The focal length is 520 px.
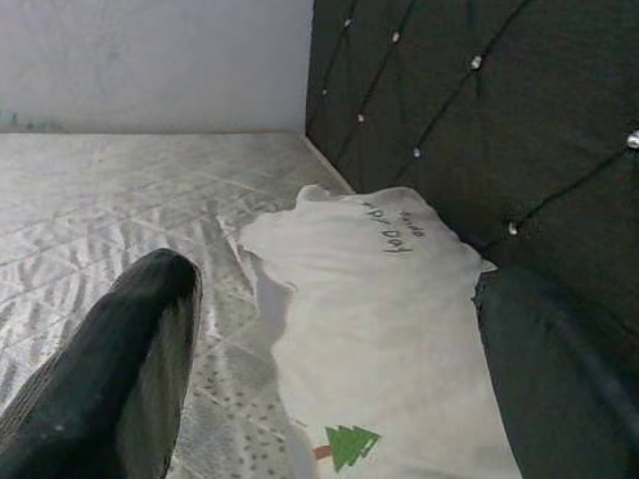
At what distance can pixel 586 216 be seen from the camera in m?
0.594

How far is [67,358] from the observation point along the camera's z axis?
65 mm

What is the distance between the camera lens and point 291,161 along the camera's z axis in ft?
4.615

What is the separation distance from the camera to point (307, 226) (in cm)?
75.6

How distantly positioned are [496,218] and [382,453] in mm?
417

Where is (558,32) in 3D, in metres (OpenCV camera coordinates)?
(0.276, -0.240, 0.632)

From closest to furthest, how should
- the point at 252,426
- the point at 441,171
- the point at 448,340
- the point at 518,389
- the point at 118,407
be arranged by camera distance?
the point at 118,407 < the point at 518,389 < the point at 448,340 < the point at 252,426 < the point at 441,171

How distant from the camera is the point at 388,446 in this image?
44.7cm

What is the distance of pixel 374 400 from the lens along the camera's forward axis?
48.2cm

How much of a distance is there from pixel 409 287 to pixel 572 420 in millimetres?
522

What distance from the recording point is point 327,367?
1.731 feet

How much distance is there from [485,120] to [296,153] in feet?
2.495

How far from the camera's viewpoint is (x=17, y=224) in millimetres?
970

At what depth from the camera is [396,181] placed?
1031 mm

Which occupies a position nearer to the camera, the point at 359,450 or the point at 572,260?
the point at 359,450

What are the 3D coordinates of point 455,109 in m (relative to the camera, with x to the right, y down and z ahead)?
(0.209, -0.200, 0.833)

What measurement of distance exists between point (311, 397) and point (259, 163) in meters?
0.939

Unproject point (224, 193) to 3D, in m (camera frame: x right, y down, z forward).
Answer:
(-0.217, -0.104, 1.186)

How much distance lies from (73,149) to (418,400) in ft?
3.939

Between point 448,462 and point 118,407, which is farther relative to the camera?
point 448,462

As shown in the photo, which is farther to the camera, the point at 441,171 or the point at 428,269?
the point at 441,171

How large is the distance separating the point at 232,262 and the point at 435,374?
516 mm

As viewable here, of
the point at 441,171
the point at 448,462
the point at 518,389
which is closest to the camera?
the point at 518,389
